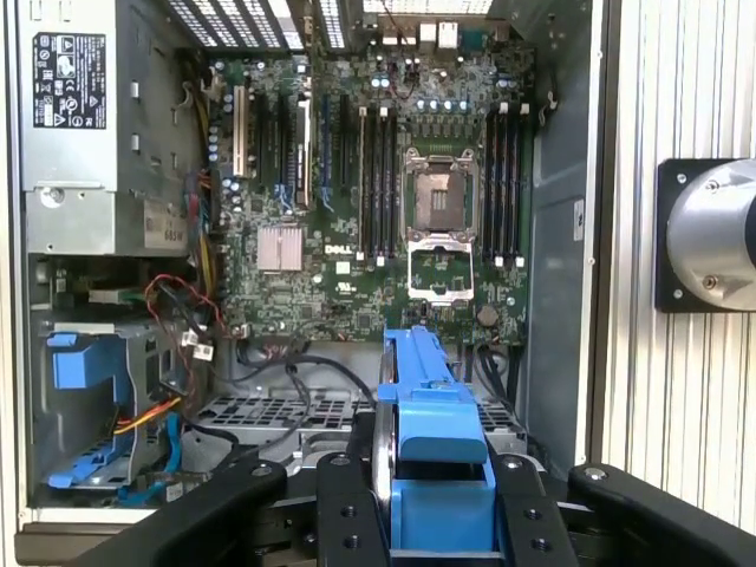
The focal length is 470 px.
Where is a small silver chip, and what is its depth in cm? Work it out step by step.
Location: (279, 242)
Edge pixels: (279, 227), (279, 271)
Span in pixels = 271 - 227 = 44 px
Real span ≈ 4.3 cm
Distance = focal length × real span / span in pixels = 470 × 4.3 / 44 = 45.9 cm
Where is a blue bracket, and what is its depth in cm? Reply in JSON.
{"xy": [85, 360], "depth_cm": 34.3}
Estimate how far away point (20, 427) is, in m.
0.332
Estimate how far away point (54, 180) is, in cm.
32.4
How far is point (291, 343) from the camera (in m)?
0.481
